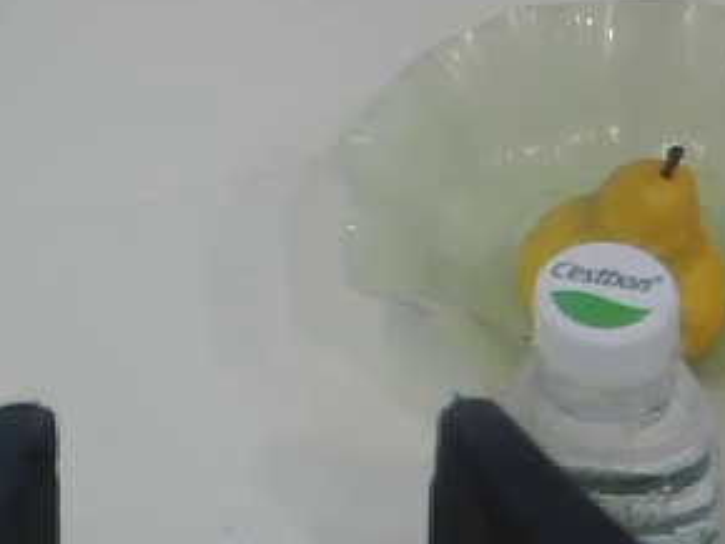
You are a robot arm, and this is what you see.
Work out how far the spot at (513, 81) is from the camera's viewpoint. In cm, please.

I'd estimate 56.4 cm.

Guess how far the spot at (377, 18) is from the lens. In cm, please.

It's roughly 67.5 cm from the lens.

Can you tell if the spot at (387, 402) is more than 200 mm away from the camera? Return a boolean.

True

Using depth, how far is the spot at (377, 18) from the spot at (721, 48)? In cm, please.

That's roughly 19.5 cm.

